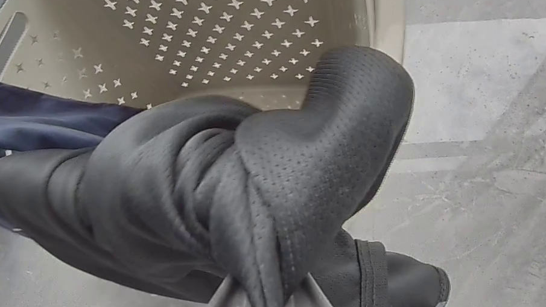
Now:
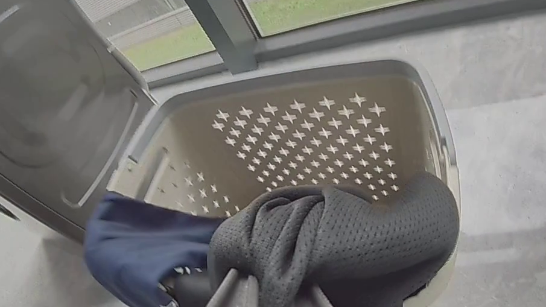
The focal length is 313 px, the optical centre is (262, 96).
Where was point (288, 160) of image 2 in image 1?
[185, 26]
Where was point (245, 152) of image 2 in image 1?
[131, 18]
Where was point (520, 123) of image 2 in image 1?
[475, 3]
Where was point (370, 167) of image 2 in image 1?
[287, 31]
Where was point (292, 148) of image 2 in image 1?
[186, 6]
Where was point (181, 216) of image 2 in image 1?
[47, 101]
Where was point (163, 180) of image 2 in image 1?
[21, 55]
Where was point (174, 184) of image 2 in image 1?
[38, 61]
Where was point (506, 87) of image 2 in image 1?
out of view
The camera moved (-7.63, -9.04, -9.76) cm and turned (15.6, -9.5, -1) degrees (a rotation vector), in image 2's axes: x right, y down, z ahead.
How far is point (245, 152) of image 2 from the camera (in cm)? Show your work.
Same point in image 1: (131, 18)
Lens distortion: too large to triangulate
Depth by eye ≈ 53.6 cm
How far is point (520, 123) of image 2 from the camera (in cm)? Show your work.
Same point in image 1: (475, 3)
Lens distortion: too large to triangulate
Depth by eye ≈ 54.6 cm
